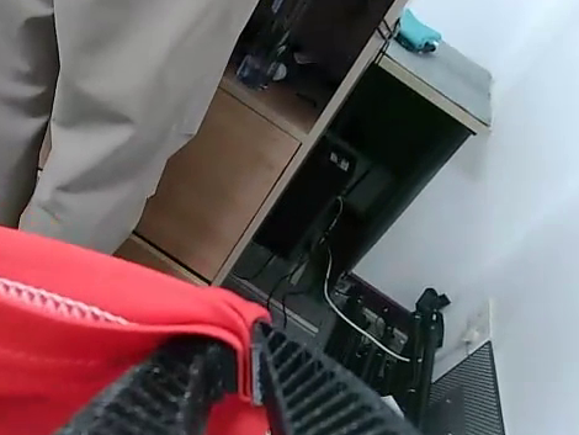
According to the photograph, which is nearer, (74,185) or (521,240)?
(74,185)

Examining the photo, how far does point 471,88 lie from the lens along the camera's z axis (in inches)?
42.74

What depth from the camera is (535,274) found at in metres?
1.112

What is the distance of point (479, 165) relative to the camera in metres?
1.240

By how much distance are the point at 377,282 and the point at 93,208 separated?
36.17 inches

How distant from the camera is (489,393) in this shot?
3.324 ft

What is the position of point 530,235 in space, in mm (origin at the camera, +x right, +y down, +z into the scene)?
(518, 40, 1219)

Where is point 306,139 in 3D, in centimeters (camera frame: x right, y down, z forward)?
(2.4, -11.4, 83.1)

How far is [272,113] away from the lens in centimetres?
82.6

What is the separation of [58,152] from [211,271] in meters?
0.458

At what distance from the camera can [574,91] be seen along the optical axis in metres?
1.113

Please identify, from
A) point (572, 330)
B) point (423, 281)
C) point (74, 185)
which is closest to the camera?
point (74, 185)

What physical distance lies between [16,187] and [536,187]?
985mm

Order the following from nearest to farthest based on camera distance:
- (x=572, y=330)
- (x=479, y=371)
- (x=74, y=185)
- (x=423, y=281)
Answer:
(x=74, y=185)
(x=572, y=330)
(x=479, y=371)
(x=423, y=281)

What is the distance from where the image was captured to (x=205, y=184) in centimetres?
91.9

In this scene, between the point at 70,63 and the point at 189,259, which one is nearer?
the point at 70,63

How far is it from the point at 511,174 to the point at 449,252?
23.5 centimetres

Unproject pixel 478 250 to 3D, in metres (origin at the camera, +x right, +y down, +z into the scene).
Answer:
(0.438, 0.078, 1.308)

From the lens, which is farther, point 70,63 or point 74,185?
point 74,185

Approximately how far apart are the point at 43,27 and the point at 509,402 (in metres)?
0.902

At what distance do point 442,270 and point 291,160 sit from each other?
26.34 inches

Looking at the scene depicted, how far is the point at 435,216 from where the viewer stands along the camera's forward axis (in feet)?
4.286

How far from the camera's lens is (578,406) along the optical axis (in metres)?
0.809
